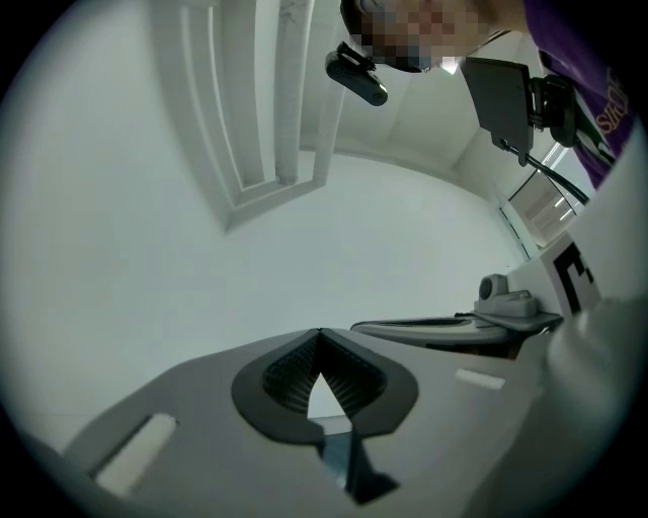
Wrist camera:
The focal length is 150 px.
Distance of point (x=326, y=201) from the lens?
824 millimetres
How far back from the lens is point (x=265, y=214)?
740 millimetres
What's the z-distance of point (x=270, y=332) from the camera?
480 millimetres
I want to know how far point (x=341, y=289) is from the camera.
588 millimetres
How far off is point (x=401, y=229) from whoever took this picture?
781 millimetres
